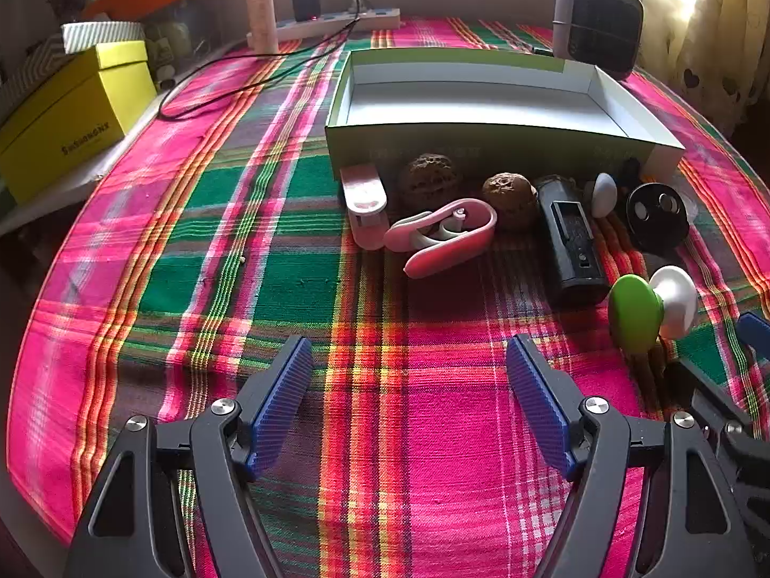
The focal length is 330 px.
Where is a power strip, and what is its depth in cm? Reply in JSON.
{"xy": [377, 19], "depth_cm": 40.4}
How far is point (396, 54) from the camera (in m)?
0.25
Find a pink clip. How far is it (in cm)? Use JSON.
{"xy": [445, 247], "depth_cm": 13.1}
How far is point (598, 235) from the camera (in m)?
0.16
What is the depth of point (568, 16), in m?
0.28
